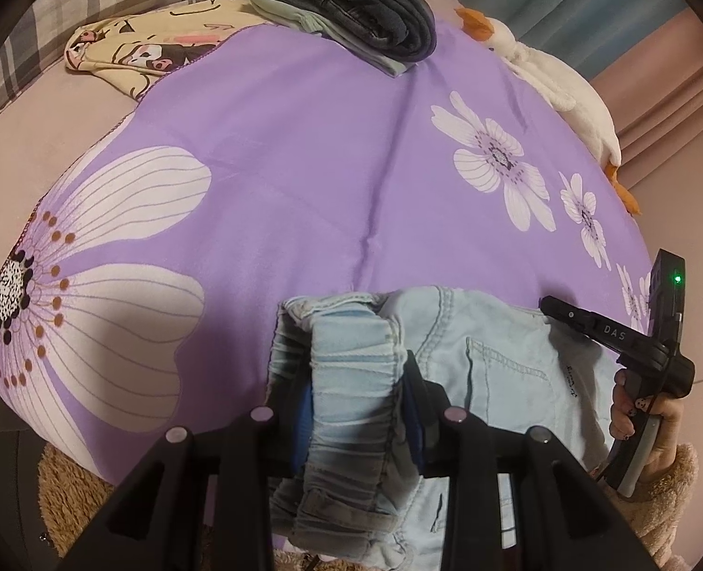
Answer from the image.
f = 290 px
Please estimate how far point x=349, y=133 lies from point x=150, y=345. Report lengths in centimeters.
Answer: 19.1 cm
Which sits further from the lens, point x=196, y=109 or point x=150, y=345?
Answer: point x=196, y=109
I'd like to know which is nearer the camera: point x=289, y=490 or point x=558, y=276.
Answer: point x=289, y=490
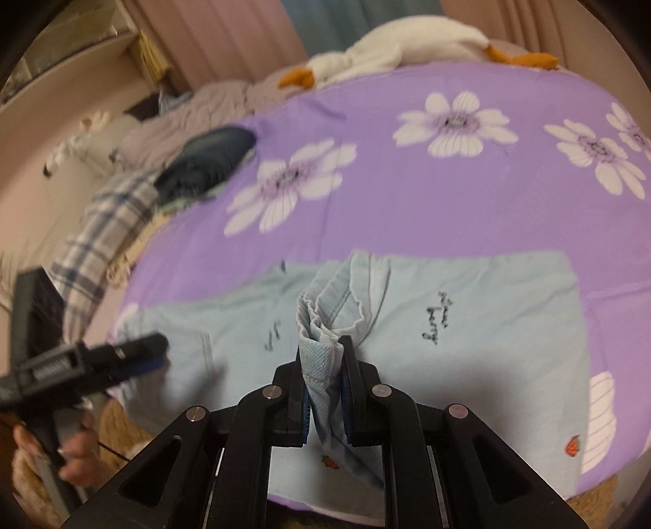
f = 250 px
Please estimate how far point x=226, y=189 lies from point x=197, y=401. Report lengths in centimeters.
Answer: 44.1 cm
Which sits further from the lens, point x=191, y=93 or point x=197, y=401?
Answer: point x=191, y=93
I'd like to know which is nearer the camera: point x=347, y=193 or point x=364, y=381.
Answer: point x=364, y=381
